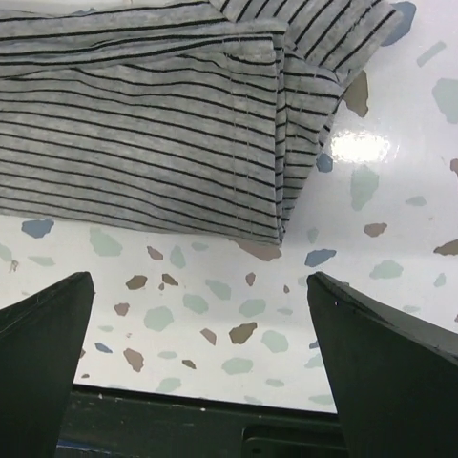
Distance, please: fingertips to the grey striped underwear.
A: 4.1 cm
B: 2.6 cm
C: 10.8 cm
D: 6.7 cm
D
